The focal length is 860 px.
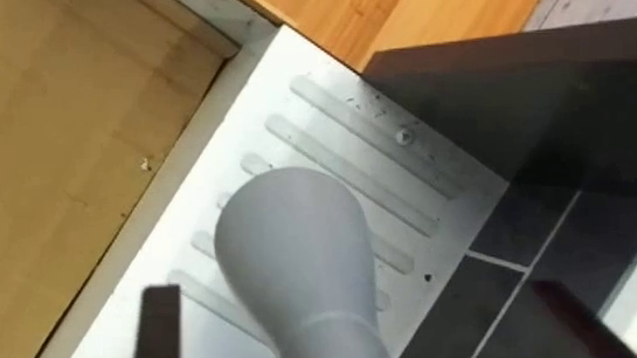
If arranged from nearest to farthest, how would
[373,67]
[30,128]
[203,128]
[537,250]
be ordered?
[537,250], [373,67], [203,128], [30,128]

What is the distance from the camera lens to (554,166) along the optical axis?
287mm

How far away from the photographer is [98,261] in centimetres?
41.8

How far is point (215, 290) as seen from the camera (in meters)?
0.33

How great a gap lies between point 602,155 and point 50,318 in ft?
0.90

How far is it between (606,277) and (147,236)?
0.527 feet

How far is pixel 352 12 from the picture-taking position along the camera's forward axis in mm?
337

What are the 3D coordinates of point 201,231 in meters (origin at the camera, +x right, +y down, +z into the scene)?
(-0.045, 0.020, 0.323)

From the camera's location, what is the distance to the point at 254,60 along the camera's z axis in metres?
0.35

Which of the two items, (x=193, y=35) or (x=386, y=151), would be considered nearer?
(x=386, y=151)

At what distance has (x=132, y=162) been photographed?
417 millimetres

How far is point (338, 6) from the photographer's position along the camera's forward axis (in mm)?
336

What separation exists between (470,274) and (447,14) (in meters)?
0.10

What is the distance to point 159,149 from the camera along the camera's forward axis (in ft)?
1.38

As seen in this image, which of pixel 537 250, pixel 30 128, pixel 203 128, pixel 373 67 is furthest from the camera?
pixel 30 128

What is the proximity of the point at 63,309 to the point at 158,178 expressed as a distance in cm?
8.2

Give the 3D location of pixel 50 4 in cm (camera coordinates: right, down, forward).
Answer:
(-12.7, -8.3, 40.2)

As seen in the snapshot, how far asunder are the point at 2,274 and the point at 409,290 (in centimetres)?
20.0

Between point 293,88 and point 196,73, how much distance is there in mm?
106

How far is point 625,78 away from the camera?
0.20 metres

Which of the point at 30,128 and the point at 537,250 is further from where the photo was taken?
the point at 30,128

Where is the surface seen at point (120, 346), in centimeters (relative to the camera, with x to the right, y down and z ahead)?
(-7.5, 6.4, 31.7)

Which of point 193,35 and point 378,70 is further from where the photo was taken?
point 193,35
